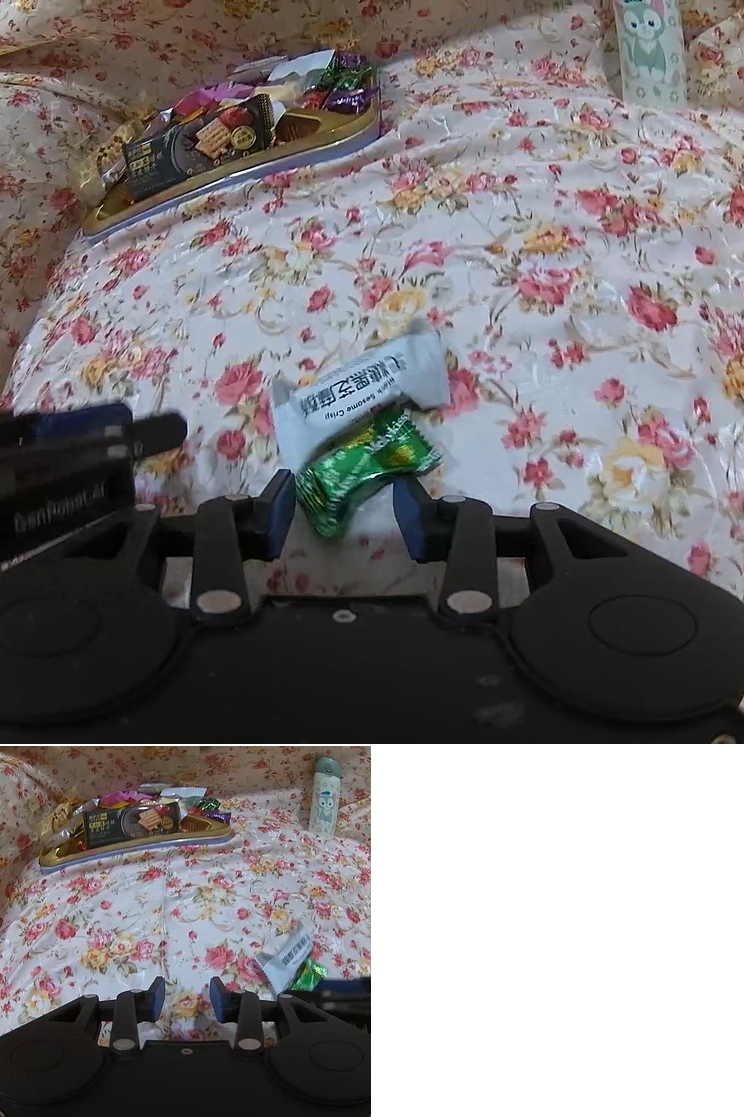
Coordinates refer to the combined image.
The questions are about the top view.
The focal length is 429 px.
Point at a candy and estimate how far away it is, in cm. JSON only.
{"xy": [370, 464], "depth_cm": 15.6}
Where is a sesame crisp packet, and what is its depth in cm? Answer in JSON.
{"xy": [365, 389], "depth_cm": 17.5}
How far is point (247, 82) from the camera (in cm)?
34.4
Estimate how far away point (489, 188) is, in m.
0.24
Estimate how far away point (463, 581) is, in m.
0.06
